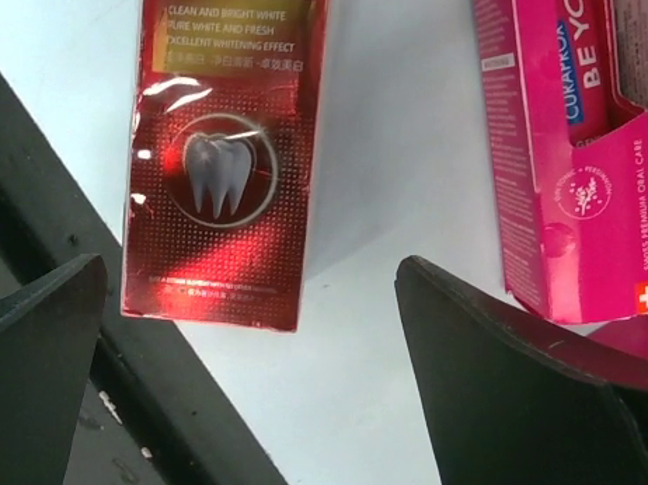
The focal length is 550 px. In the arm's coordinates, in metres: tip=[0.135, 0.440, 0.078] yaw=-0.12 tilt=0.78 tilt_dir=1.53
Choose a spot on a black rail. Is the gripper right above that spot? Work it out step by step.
Black rail: at (9, 153)
Where the gripper would land: (254, 253)
Offset right in the image ≈ -0.103 m
Offset up in the image ≈ 0.031 m
Image right, in the arm's axes = (cos(yaw), sin(yaw)) = (cos(-0.12), sin(-0.12)) = (0.993, -0.120)
Image up, in the arm's axes = (-sin(yaw), cos(yaw)) = (0.120, 0.993)
Move = offset right × image right + offset up × image up = -0.103 × (0.993, -0.120) + 0.031 × (0.120, 0.993) = (-0.099, 0.043) m
Target = tip + move = (0.135, 0.440) + (-0.099, 0.043) = (0.036, 0.483) m
Length of the move = √((-0.099)² + 0.043²) = 0.108 m
Lined up (within 0.02 m)? 0.108 ≥ 0.02, so no
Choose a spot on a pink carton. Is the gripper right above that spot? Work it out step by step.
Pink carton: at (563, 104)
Where the gripper would land: (254, 253)
Offset right in the image ≈ 0.091 m
Offset up in the image ≈ 0.045 m
Image right, in the arm's axes = (cos(yaw), sin(yaw)) = (cos(-0.12), sin(-0.12)) = (0.993, -0.120)
Image up, in the arm's axes = (-sin(yaw), cos(yaw)) = (0.120, 0.993)
Move = offset right × image right + offset up × image up = 0.091 × (0.993, -0.120) + 0.045 × (0.120, 0.993) = (0.096, 0.034) m
Target = tip + move = (0.135, 0.440) + (0.096, 0.034) = (0.231, 0.474) m
Length of the move = √(0.096² + 0.034²) = 0.102 m
Lined up (within 0.02 m)? 0.102 ≥ 0.02, so no
